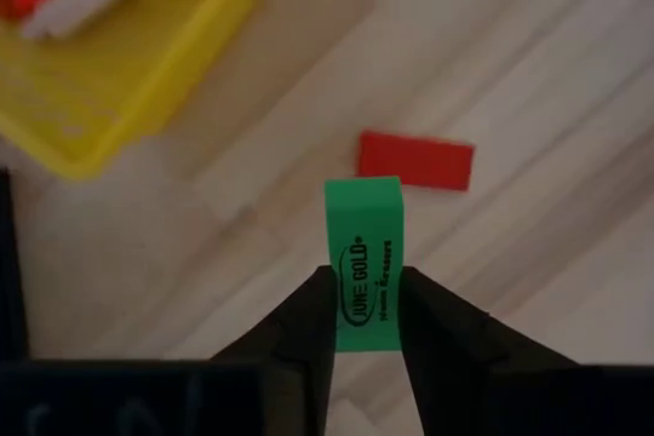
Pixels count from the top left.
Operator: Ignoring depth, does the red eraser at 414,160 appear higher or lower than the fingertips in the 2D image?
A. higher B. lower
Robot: A
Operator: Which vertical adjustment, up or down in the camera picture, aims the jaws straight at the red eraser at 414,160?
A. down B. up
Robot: B
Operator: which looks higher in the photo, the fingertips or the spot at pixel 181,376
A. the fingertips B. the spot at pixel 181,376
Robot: A
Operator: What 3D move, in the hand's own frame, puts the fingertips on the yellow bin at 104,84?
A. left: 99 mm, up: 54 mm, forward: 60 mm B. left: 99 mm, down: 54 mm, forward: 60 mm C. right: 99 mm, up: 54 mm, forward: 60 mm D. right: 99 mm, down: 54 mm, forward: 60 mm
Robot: A
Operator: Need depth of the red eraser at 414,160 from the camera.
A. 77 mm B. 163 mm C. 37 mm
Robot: B
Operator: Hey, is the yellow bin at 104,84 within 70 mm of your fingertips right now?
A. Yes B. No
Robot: B
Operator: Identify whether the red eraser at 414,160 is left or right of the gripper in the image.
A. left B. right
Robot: B
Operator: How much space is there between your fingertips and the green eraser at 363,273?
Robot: 14 mm
